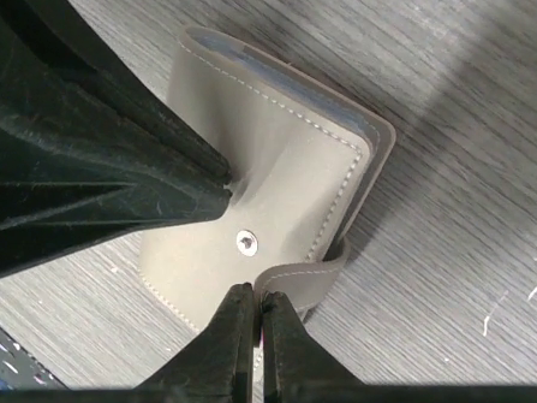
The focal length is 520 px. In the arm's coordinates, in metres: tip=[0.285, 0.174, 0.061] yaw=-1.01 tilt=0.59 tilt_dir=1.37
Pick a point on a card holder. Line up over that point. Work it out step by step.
Card holder: at (303, 143)
Spot straight below the gripper: (289, 266)
Error right in the picture ~ 0.003 m
Error up in the picture ~ 0.041 m
Picture right, in the arm's axes = (cos(yaw), sin(yaw)) = (cos(-1.01), sin(-1.01)) = (0.532, -0.847)
Picture up, in the arm's axes = (-sin(yaw), cos(yaw)) = (0.847, 0.532)
Move = error right * picture right + error up * picture up = 0.003 * (0.532, -0.847) + 0.041 * (0.847, 0.532) = (0.036, 0.019) m
New position = tip + move = (0.285, 0.174) + (0.036, 0.019) = (0.321, 0.193) m
Length of the move = sqrt(0.036**2 + 0.019**2) = 0.041 m
Lined up before moving (within 0.02 m)? 0.041 >= 0.02, so no
